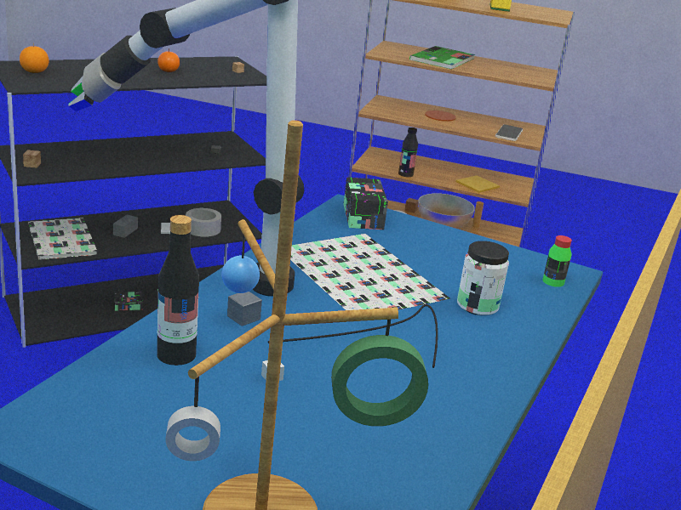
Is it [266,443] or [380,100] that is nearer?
[266,443]

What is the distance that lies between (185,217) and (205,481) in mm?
382

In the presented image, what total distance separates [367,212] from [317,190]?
193.3 centimetres

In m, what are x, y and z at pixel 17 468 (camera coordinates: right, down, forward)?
(-0.404, 0.268, 1.098)

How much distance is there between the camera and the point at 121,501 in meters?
1.066

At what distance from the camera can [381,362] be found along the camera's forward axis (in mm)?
1409

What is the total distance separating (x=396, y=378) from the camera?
1372mm

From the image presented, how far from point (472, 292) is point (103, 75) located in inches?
30.48

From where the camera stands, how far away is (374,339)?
3.119ft

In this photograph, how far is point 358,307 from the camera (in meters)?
1.564

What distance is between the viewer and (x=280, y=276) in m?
0.912

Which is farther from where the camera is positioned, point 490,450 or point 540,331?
point 540,331

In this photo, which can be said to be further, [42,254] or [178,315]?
[42,254]

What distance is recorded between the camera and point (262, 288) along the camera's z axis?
1.557m

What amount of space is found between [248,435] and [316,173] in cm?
282.1

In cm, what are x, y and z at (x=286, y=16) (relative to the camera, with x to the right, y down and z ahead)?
(-8.5, -37.4, 137.5)

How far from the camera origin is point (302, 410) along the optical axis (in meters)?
1.272
